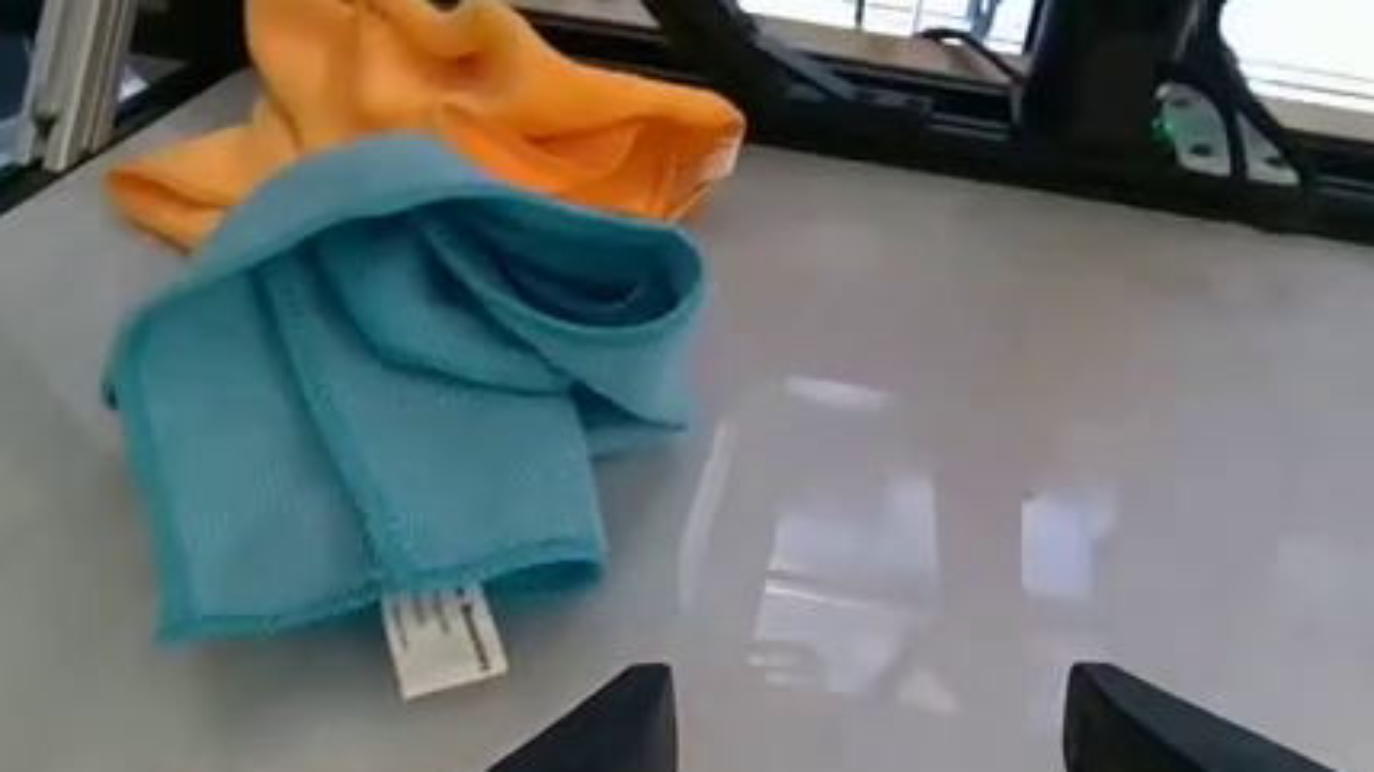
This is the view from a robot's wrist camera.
Query: Tell me how wide the teal towel at (x=421, y=331) is.
Result: 118 mm
Query: Where along the depth axis is the teal towel at (x=421, y=331), counting from the camera?
Result: 225 mm
